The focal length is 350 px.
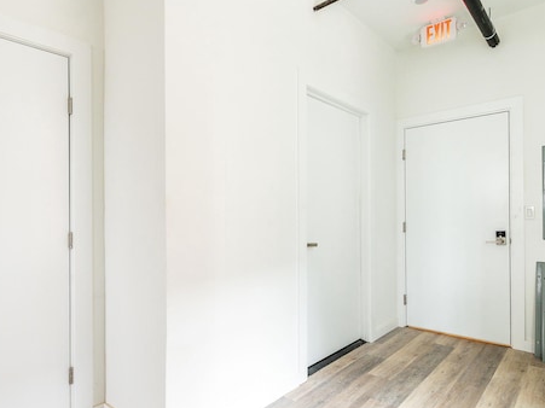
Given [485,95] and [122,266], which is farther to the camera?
[485,95]

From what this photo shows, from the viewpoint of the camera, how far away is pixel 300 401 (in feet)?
7.41

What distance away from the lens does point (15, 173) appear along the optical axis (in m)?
1.99

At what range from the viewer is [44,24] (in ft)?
6.79

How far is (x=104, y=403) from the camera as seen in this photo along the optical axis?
7.30ft

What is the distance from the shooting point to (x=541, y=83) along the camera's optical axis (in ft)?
9.35

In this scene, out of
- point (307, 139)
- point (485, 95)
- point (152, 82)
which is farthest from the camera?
point (485, 95)

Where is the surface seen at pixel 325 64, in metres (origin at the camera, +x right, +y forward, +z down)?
(0.43, 2.75, -1.11)

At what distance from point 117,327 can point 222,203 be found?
989 millimetres

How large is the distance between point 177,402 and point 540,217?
10.2 ft

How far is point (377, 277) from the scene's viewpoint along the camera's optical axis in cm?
333

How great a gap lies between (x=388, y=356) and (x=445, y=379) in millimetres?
508

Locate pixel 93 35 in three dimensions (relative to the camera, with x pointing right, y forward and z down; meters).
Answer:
(-1.11, 2.24, -1.05)

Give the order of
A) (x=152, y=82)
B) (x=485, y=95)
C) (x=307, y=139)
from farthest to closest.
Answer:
(x=485, y=95) → (x=307, y=139) → (x=152, y=82)

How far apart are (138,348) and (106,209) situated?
0.86 m

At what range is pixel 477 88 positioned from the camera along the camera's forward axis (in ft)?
10.4

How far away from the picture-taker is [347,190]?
10.2 ft

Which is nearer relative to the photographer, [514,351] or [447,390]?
[447,390]

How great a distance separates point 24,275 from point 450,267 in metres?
3.40

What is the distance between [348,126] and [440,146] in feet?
3.40

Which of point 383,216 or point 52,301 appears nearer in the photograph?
point 52,301

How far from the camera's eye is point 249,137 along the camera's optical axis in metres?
2.15

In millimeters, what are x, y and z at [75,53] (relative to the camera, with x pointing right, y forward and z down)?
(-1172, 2162, -902)
